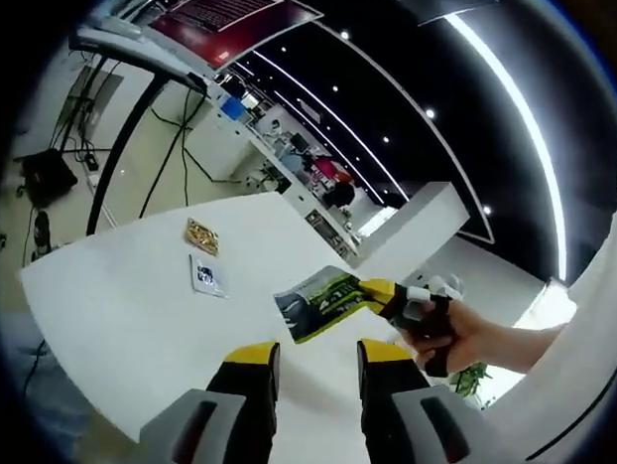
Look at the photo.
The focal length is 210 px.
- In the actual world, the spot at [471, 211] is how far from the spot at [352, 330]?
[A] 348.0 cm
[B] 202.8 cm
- A
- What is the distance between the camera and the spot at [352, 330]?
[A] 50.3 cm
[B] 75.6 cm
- A
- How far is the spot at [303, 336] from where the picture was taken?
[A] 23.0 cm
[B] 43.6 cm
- A
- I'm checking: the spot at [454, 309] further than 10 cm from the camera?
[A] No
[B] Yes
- B
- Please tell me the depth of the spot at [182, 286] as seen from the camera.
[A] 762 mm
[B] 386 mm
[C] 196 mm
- C
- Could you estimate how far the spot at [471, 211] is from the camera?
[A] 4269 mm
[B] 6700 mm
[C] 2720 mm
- C
